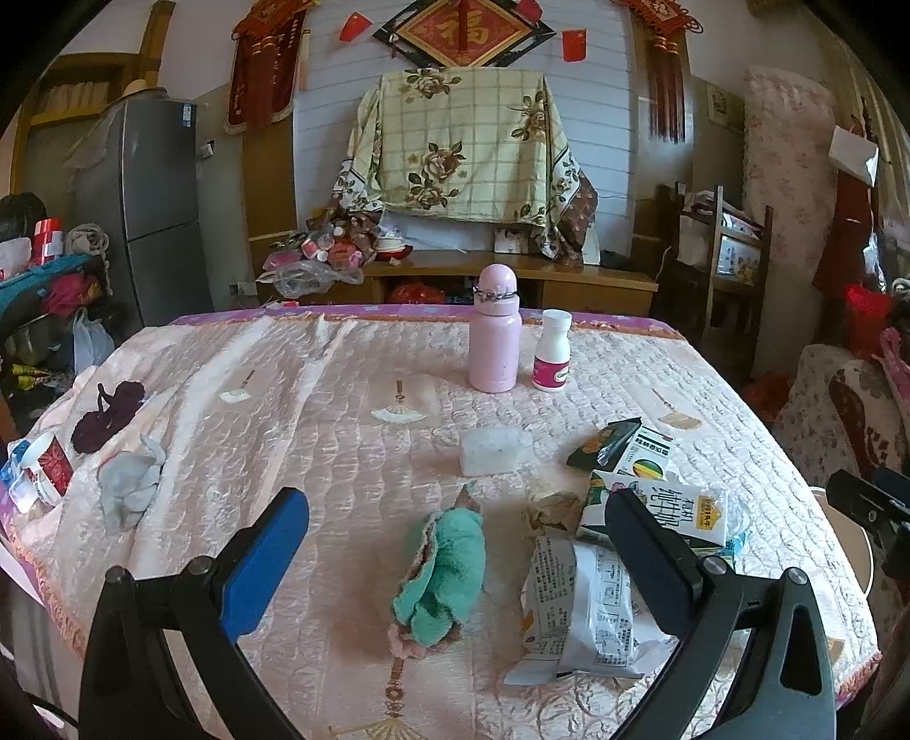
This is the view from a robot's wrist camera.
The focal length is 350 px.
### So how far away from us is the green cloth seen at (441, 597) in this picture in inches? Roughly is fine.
8

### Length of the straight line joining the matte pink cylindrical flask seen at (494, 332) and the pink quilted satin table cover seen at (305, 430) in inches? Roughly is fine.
10

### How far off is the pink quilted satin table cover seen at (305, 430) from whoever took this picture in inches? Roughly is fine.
16

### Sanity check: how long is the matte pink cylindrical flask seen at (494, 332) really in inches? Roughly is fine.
7

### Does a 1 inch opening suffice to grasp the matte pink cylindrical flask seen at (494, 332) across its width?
no

